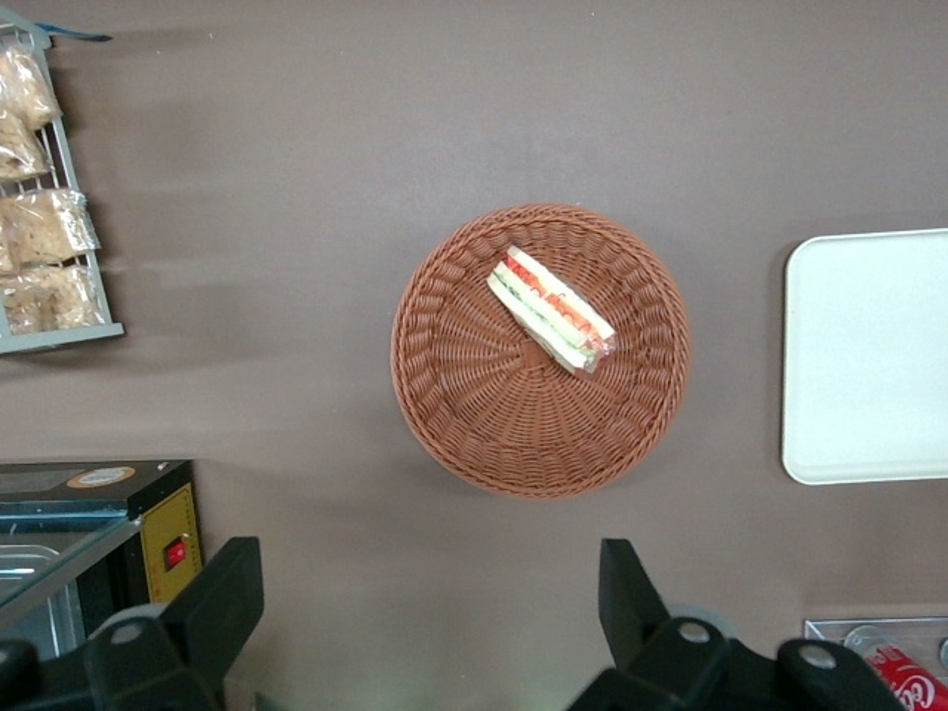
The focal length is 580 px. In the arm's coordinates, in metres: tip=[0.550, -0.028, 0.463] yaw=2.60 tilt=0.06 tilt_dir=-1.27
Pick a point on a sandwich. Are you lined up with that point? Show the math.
Sandwich: at (551, 310)
Going straight down, the gripper lands at: (482, 358)
Offset right in the picture ≈ 0.066 m
Offset up in the picture ≈ 0.053 m
Picture right, in the arm's axes = (cos(yaw), sin(yaw)) = (cos(2.60), sin(2.60)) = (-0.857, 0.516)
Picture up, in the arm's axes = (-sin(yaw), cos(yaw)) = (-0.516, -0.857)
Move = offset right × picture right + offset up × picture up = 0.066 × (-0.857, 0.516) + 0.053 × (-0.516, -0.857) = (-0.084, -0.011) m
Target = tip + move = (0.550, -0.028) + (-0.084, -0.011) = (0.466, -0.039) m
Distance to move = √((-0.084)² + (-0.011)²) = 0.085 m
Lined up (within 0.02 m)? 0.085 ≥ 0.02, so no
